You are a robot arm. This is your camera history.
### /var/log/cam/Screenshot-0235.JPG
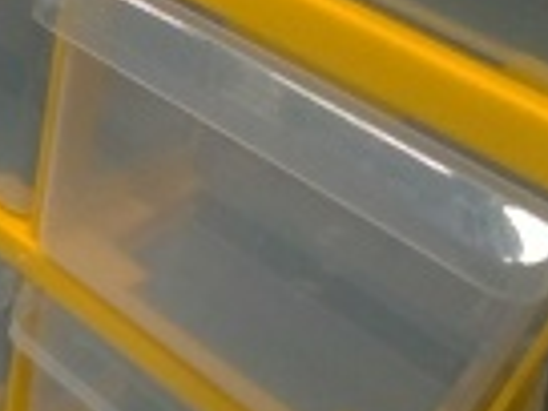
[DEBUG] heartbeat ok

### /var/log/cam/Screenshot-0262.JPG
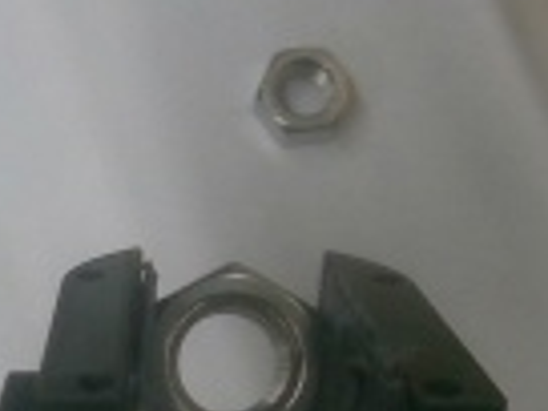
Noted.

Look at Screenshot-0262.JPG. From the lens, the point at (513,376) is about 21.7 centimetres away.
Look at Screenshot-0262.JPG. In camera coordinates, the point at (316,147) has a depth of 22.4 centimetres.
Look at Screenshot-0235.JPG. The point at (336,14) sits 16.0 centimetres from the camera.
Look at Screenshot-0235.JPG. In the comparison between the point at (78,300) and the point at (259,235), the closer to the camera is the point at (259,235).
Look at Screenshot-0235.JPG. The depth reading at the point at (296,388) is 19.8 centimetres.
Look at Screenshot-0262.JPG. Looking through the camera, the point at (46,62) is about 22.1 centimetres away.
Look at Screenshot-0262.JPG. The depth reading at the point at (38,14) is 22.4 centimetres.
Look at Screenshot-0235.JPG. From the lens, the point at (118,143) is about 20.5 centimetres away.
